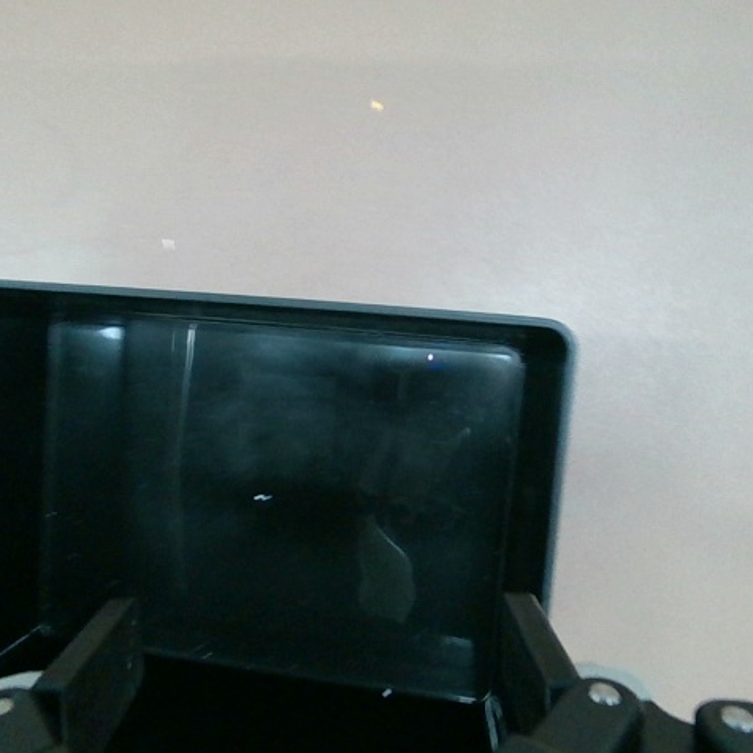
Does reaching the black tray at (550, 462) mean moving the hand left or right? From what I can see, right.
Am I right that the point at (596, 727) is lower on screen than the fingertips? Yes.
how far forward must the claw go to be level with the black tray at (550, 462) Estimated 5.0 inches.
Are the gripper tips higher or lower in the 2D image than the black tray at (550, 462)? In the 2D image, the gripper tips appear lower than the black tray at (550, 462).
